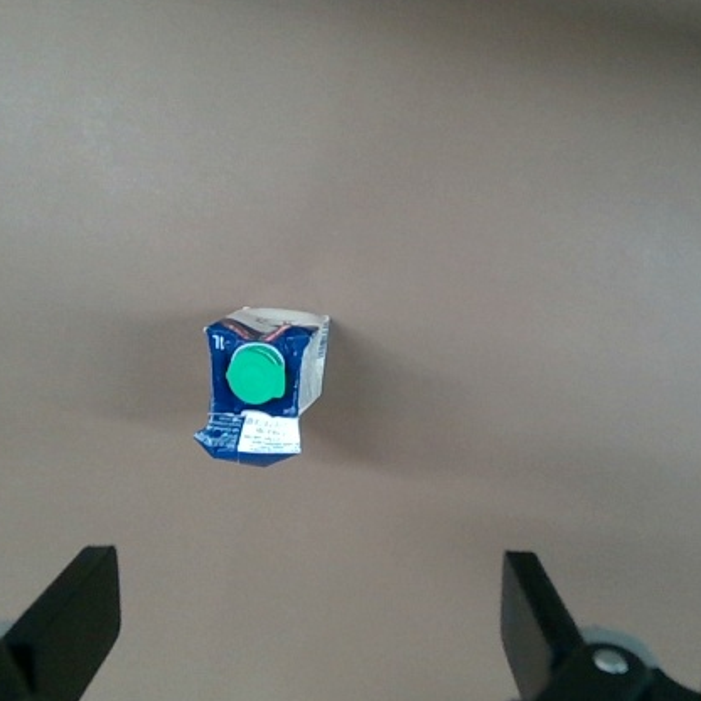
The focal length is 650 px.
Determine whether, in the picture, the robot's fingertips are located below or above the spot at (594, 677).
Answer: Above.
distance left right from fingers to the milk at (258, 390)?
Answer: 0.043 m left.
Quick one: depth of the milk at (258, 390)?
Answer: Approx. 0.362 m.
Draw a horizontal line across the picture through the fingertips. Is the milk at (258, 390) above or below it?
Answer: Above.
